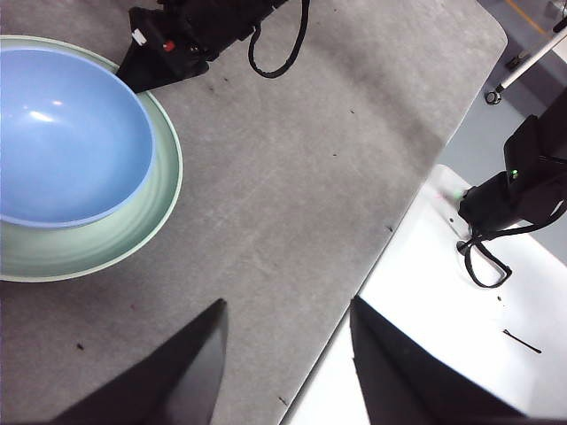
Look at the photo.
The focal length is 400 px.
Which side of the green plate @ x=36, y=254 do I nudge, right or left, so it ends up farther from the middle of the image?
Right
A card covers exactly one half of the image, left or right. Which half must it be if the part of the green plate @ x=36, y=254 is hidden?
Left
